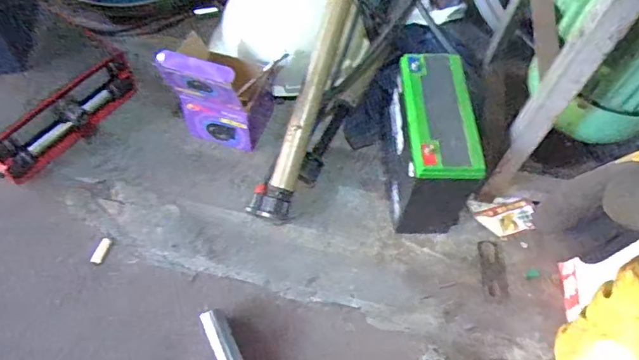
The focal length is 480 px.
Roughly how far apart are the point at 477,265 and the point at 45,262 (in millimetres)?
575

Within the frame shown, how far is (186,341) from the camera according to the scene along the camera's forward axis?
0.58 metres

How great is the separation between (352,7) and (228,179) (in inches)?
12.60

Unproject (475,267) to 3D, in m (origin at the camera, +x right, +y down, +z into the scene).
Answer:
(0.212, 0.120, 0.651)

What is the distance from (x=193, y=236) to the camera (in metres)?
0.65

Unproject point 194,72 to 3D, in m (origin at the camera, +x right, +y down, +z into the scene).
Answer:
(-0.146, -0.126, 0.560)

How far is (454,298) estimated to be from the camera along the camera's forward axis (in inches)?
24.75

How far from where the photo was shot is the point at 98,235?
25.37 inches

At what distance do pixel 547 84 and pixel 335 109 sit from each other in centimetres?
33.3

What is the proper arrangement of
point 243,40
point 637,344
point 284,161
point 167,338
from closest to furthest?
point 637,344
point 167,338
point 284,161
point 243,40

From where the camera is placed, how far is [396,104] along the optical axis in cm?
65.7

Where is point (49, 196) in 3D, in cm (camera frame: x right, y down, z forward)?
(-38.6, 2.4, 68.3)

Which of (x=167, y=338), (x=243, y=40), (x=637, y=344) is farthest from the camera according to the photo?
(x=243, y=40)

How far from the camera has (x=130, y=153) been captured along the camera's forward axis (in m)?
0.71

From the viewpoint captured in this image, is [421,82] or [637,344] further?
[421,82]

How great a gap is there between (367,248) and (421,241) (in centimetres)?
7.7

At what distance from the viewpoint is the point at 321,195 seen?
69.4 cm

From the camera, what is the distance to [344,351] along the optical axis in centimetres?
58.0

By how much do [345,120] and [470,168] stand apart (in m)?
0.27

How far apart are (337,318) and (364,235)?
0.13 m

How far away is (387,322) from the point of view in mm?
603

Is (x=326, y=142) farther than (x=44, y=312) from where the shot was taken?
Yes

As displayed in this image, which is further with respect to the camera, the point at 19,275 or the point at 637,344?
the point at 19,275
